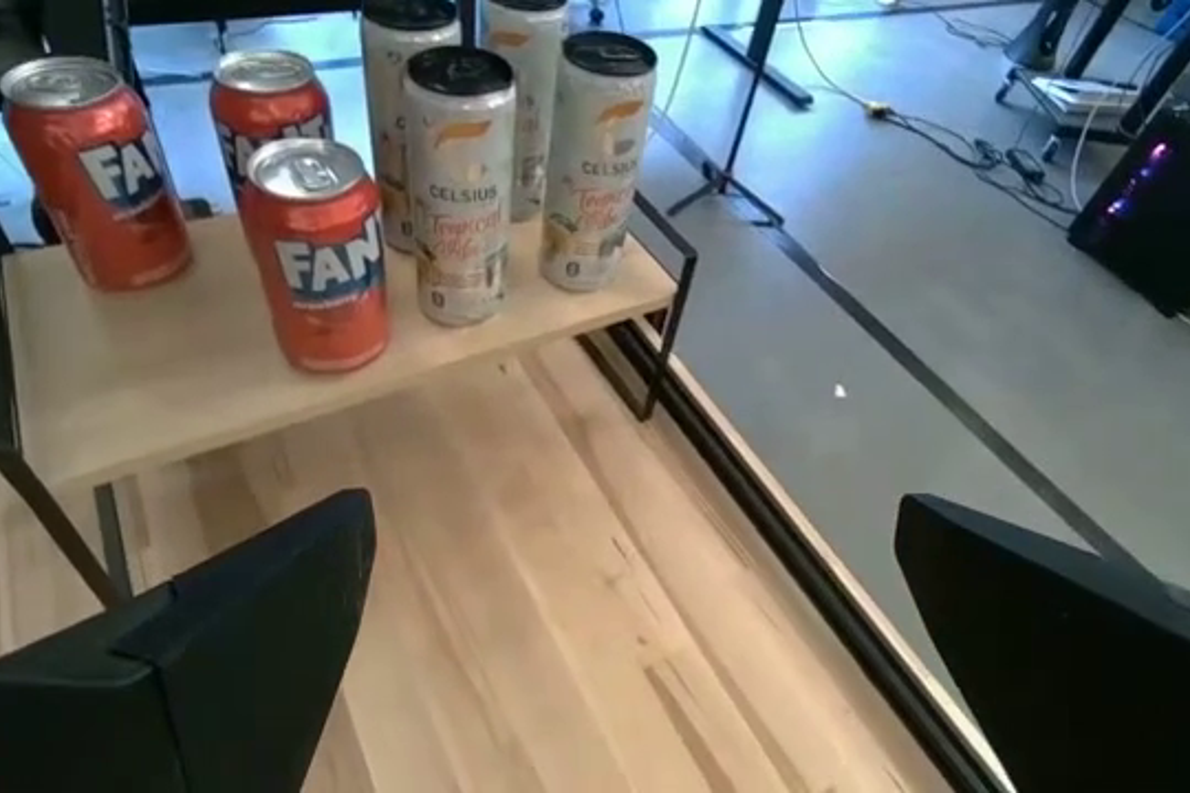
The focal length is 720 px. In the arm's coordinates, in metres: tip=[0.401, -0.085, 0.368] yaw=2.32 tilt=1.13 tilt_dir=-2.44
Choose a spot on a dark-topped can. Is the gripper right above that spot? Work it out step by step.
Dark-topped can: pixel (457, 75)
Going straight down, the gripper lands: below the image
Offset right in the image ≈ -0.070 m
Offset up in the image ≈ 0.299 m
Image right, in the arm's axes = (cos(yaw), sin(yaw)) = (cos(2.32), sin(2.32)) = (-0.681, 0.732)
Image up, in the arm's axes = (-sin(yaw), cos(yaw)) = (-0.732, -0.681)
Move = offset right × image right + offset up × image up = -0.070 × (-0.681, 0.732) + 0.299 × (-0.732, -0.681) = (-0.171, -0.255) m
Target = tip + move = (0.401, -0.085) + (-0.171, -0.255) = (0.230, -0.340) m
Length of the move = √((-0.171)² + (-0.255)²) = 0.307 m
Lined up (within 0.02 m)? 0.307 ≥ 0.02, so no
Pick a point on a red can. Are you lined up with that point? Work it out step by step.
Red can: pixel (311, 190)
Going straight down, the gripper lands: below the image
Offset right in the image ≈ -0.130 m
Offset up in the image ≈ 0.239 m
Image right, in the arm's axes = (cos(yaw), sin(yaw)) = (cos(2.32), sin(2.32)) = (-0.681, 0.732)
Image up, in the arm's axes = (-sin(yaw), cos(yaw)) = (-0.732, -0.681)
Move = offset right × image right + offset up × image up = -0.130 × (-0.681, 0.732) + 0.239 × (-0.732, -0.681) = (-0.086, -0.258) m
Target = tip + move = (0.401, -0.085) + (-0.086, -0.258) = (0.315, -0.343) m
Length of the move = √((-0.086)² + (-0.258)²) = 0.272 m
Lined up (within 0.02 m)? 0.272 ≥ 0.02, so no
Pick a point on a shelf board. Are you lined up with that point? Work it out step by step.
Shelf board: pixel (155, 375)
Going straight down, the gripper lands: below the image
Offset right in the image ≈ -0.234 m
Offset up in the image ≈ 0.226 m
Image right, in the arm's axes = (cos(yaw), sin(yaw)) = (cos(2.32), sin(2.32)) = (-0.681, 0.732)
Image up, in the arm's axes = (-sin(yaw), cos(yaw)) = (-0.732, -0.681)
Move = offset right × image right + offset up × image up = -0.234 × (-0.681, 0.732) + 0.226 × (-0.732, -0.681) = (-0.006, -0.325) m
Target = tip + move = (0.401, -0.085) + (-0.006, -0.325) = (0.395, -0.410) m
Length of the move = √((-0.006)² + (-0.325)²) = 0.325 m
Lined up (within 0.02 m)? 0.325 ≥ 0.02, so no
